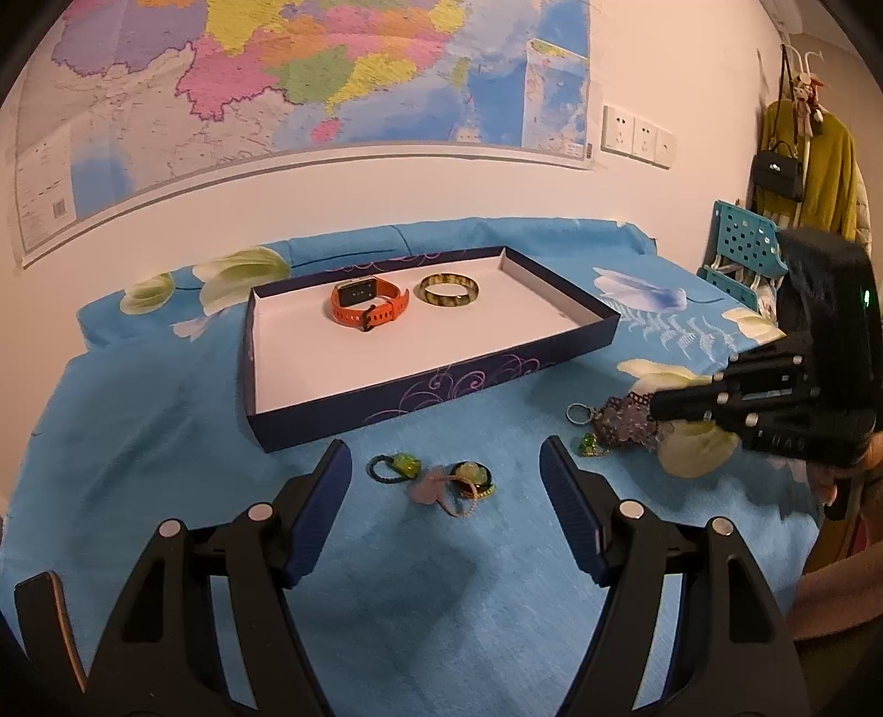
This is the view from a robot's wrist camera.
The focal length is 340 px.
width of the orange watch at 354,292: 70 mm
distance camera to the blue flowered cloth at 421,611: 115 mm
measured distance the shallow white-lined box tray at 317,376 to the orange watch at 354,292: 110 mm
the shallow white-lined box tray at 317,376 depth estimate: 235 mm
